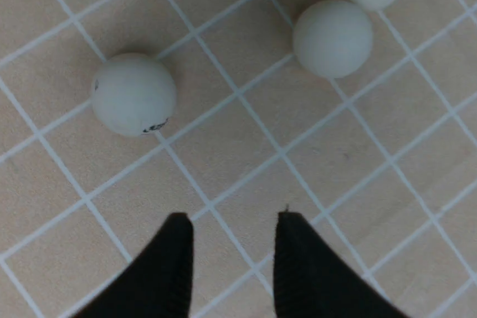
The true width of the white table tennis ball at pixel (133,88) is 4 centimetres.
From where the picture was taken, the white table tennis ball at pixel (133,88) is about 22 centimetres away.
